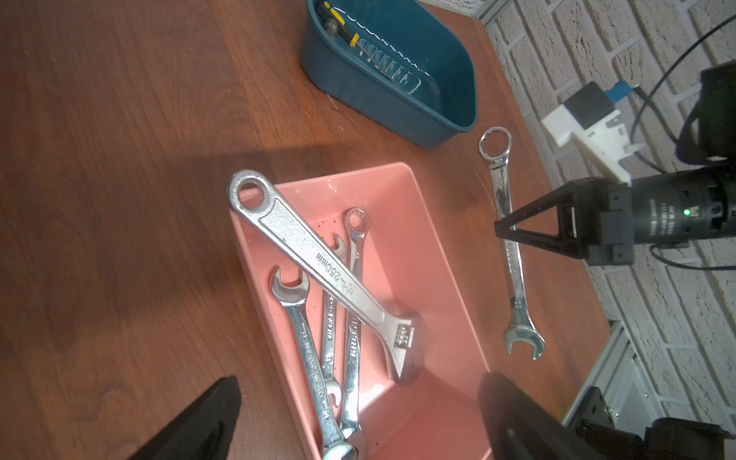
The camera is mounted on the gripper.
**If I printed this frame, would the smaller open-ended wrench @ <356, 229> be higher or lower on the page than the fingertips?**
higher

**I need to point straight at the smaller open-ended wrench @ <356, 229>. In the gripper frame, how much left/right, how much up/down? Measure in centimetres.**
0.9 cm left, 4.1 cm down

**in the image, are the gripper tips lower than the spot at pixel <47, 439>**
no

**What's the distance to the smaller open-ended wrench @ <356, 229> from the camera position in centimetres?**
29.1 cm

